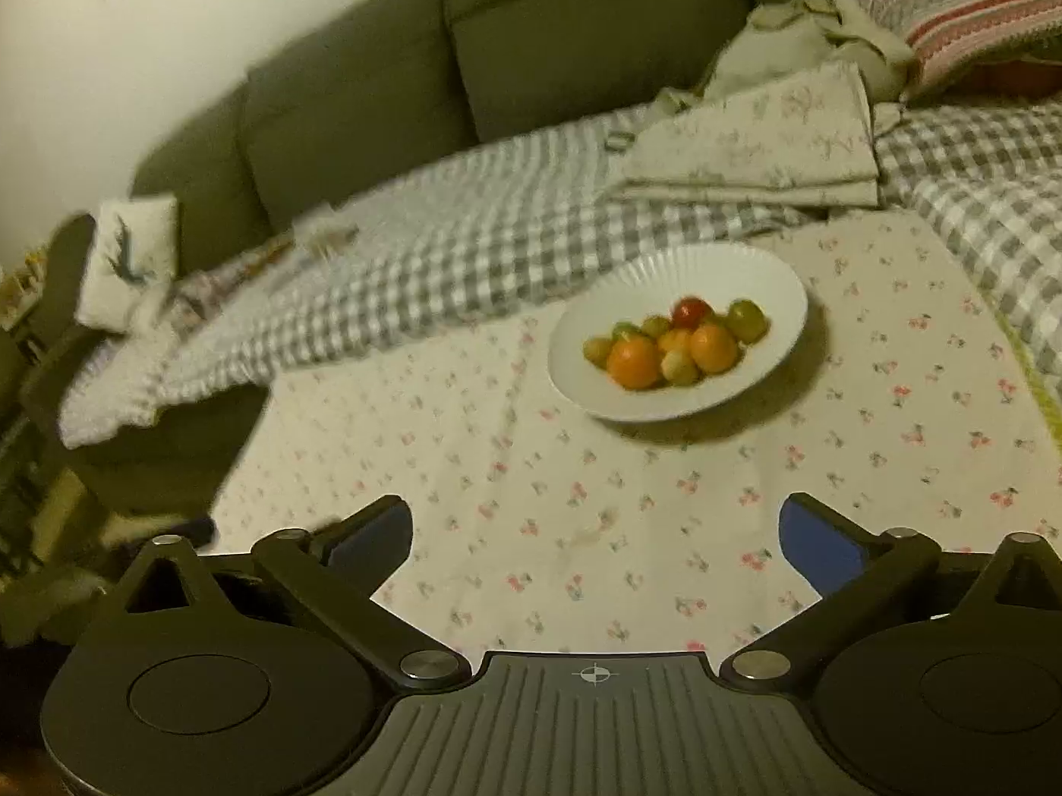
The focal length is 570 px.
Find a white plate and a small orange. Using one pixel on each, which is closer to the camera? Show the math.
White plate: pixel (716, 272), depth: about 48.5 cm
Small orange: pixel (631, 363), depth: about 41.3 cm
Compare the depths: 41.3 < 48.5
Closer: small orange
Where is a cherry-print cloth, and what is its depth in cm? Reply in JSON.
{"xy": [559, 528], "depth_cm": 37.2}
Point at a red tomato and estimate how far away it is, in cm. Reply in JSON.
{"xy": [691, 309], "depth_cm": 44.7}
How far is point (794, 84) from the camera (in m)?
0.591
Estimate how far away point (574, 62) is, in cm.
90.9
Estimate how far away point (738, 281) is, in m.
0.467
